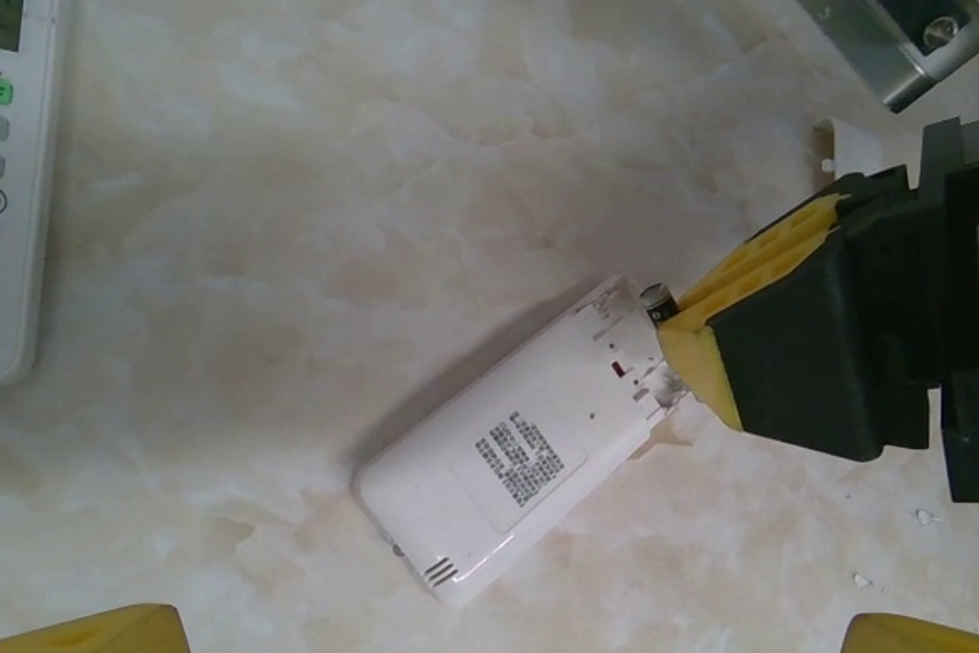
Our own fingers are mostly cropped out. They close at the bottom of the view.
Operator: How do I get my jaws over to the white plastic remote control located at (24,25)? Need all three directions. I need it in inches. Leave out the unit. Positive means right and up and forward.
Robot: (-5.2, 3.4, 5.2)
